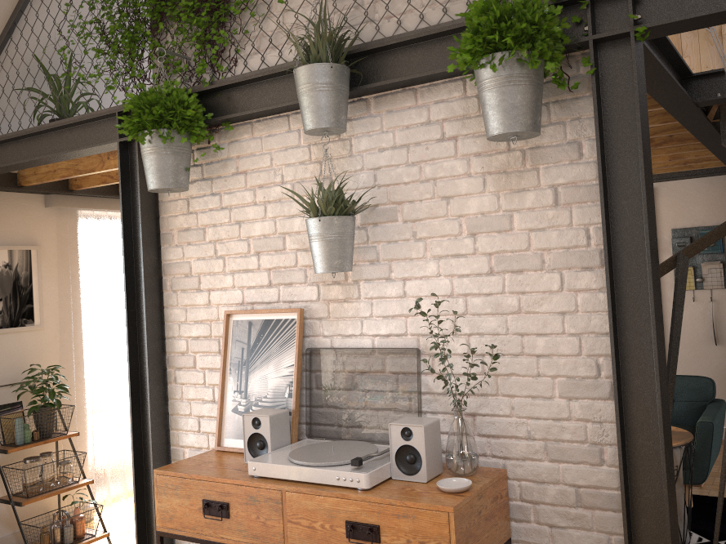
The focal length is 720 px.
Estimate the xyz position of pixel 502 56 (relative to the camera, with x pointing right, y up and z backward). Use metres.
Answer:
(0.42, 0.65, -2.16)

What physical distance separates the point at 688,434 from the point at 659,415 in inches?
93.1

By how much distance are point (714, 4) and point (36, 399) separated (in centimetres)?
471

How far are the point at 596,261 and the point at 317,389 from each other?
122 centimetres

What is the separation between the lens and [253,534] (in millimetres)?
2549

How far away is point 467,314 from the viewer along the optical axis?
259 cm

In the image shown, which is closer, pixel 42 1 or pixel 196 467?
pixel 196 467

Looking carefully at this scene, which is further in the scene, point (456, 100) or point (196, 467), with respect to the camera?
point (196, 467)

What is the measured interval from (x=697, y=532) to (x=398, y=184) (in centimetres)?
310

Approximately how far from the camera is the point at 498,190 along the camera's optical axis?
2.51m

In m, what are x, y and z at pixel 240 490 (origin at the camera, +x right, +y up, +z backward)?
(-0.43, -0.76, -2.58)

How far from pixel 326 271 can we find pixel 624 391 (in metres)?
1.08

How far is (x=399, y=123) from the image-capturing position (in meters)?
2.71

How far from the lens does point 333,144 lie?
288 centimetres

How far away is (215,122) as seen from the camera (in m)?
3.12

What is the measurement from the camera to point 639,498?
2.25 meters

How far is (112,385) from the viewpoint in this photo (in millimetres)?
5470

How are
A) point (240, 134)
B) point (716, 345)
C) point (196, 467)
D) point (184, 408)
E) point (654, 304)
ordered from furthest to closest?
point (716, 345), point (184, 408), point (240, 134), point (196, 467), point (654, 304)

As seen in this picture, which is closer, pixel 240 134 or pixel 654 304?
pixel 654 304

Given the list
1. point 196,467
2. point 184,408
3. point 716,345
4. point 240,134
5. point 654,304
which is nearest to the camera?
point 654,304

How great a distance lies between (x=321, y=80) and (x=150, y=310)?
1432mm

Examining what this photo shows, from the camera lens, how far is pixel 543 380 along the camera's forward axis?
245 centimetres

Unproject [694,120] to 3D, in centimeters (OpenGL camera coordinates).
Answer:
(171, 78, -367)
